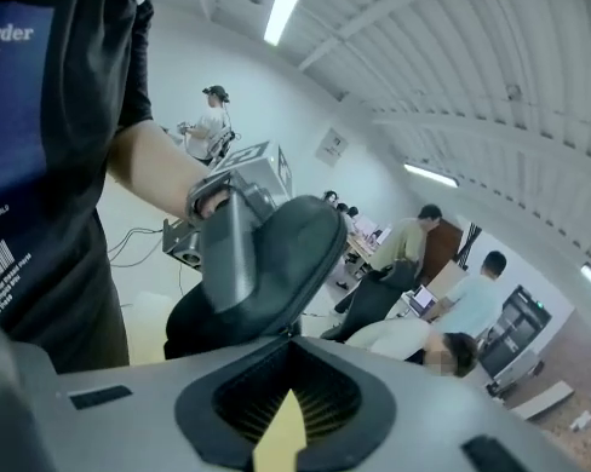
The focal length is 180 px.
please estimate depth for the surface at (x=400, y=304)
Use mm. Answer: Relative to the camera, the surface at (x=400, y=304) sits at a depth of 2233 millimeters.
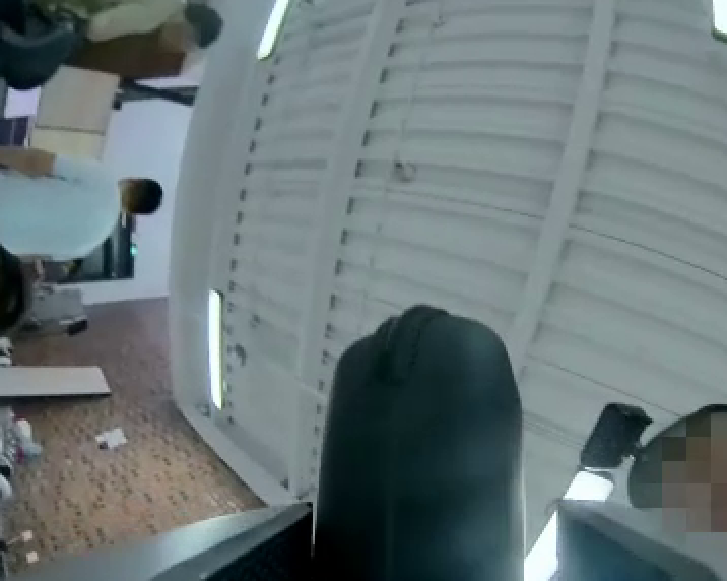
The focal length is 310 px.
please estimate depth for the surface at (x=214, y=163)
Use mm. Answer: Relative to the camera, the surface at (x=214, y=163) sits at a depth of 3412 millimeters.
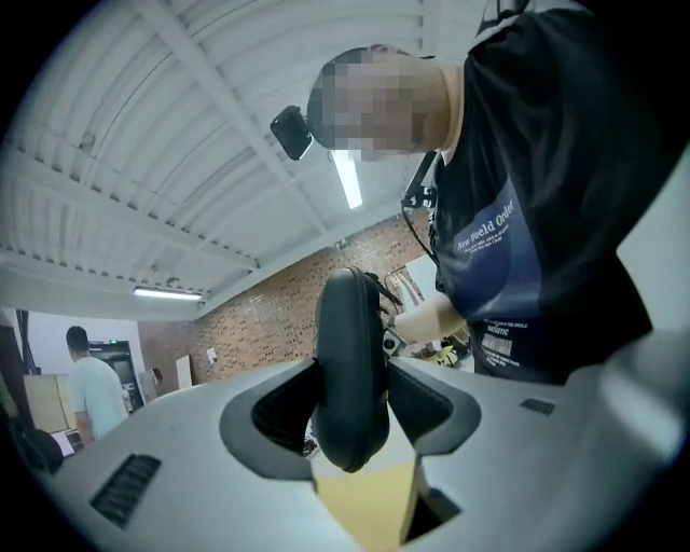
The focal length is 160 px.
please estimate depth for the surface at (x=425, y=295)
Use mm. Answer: Relative to the camera, the surface at (x=425, y=295) sits at a depth of 1877 millimeters.
